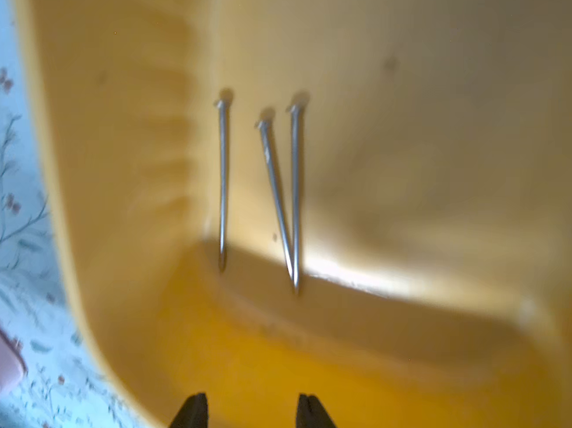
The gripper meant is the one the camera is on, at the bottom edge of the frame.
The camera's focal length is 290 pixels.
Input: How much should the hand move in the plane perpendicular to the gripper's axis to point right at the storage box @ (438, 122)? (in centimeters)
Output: Jog 5.8 cm right and 7.8 cm up.
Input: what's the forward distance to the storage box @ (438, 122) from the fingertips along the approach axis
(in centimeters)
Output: Still 3.9 cm.
